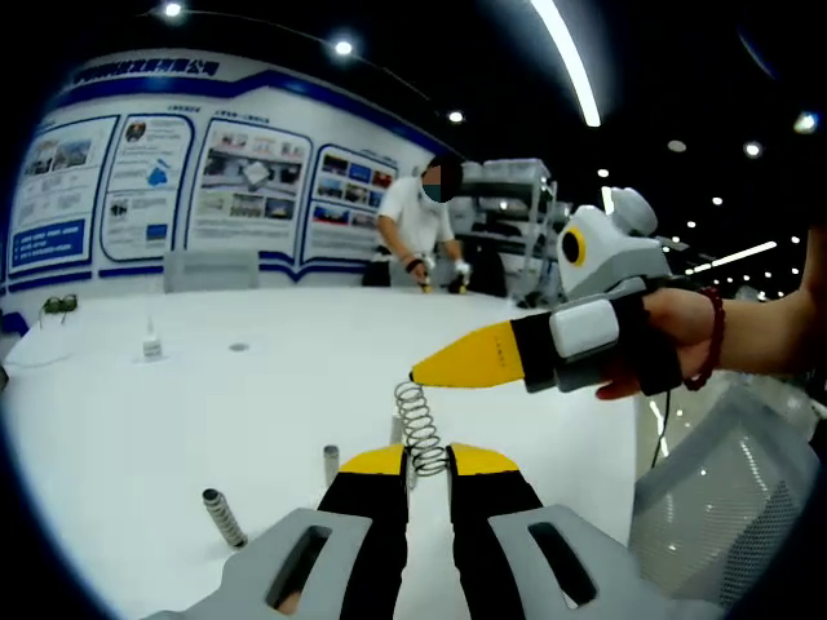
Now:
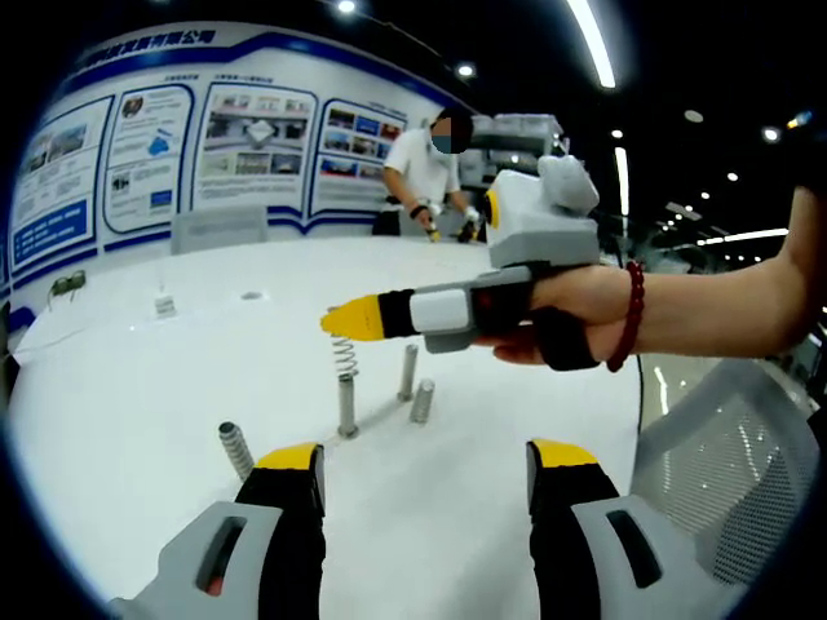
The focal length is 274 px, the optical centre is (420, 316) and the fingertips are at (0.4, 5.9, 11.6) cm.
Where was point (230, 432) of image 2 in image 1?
[215, 499]
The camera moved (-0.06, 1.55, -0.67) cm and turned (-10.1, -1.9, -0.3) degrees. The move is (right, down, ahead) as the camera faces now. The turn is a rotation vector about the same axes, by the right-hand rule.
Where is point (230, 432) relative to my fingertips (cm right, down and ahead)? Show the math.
Same point in image 1: (215, 499)
Lens distortion: too large to triangulate
Depth ≈ 12.2 cm
Right of the camera ≈ -11.1 cm
Down from the camera ≈ 6.8 cm
Offset = (right, down, depth) - fingertips = (-11.1, 6.8, 12.2) - (0.4, 5.9, 11.6) = (-11.5, 0.9, 0.6) cm
Between the fingers? no
